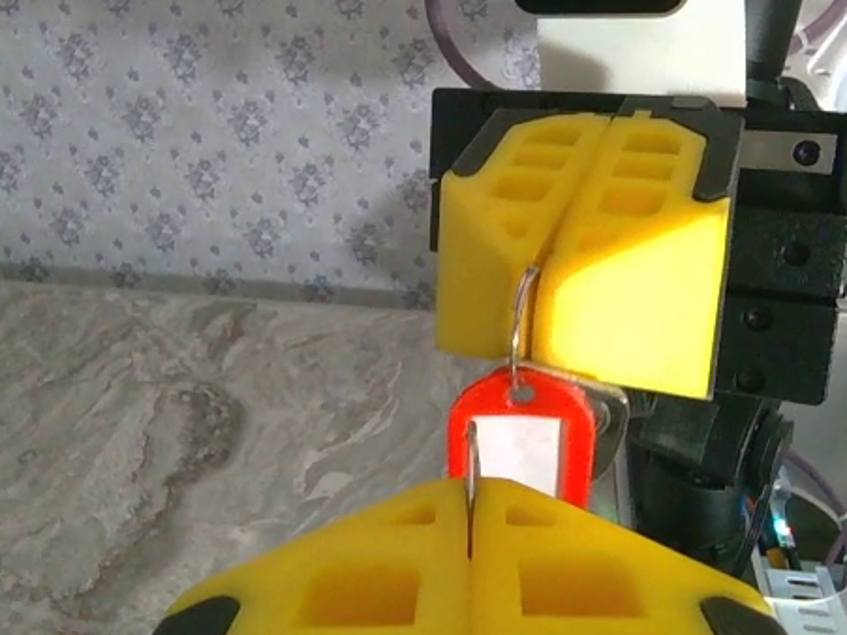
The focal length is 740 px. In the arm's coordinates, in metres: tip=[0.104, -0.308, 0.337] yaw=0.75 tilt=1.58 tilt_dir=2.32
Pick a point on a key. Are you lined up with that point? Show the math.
Key: at (468, 495)
Spot straight below the gripper: below the image
Offset right in the image ≈ 0.001 m
Offset up in the image ≈ -0.006 m, ignoring height (the point only appears above the landing spot because of the viewpoint)
Image right, in the arm's axes = (cos(yaw), sin(yaw)) = (cos(0.75), sin(0.75)) = (0.732, 0.682)
Image up, in the arm's axes = (-sin(yaw), cos(yaw)) = (-0.682, 0.732)
Move = offset right * image right + offset up * image up = 0.001 * (0.732, 0.682) + (-0.006) * (-0.682, 0.732) = (0.005, -0.004) m
Target = tip + move = (0.104, -0.308) + (0.005, -0.004) = (0.109, -0.312) m
Distance to move = sqrt(0.005^2 + (-0.004)^2) = 0.006 m
Lined up (within 0.02 m)? 0.006 < 0.02, so yes
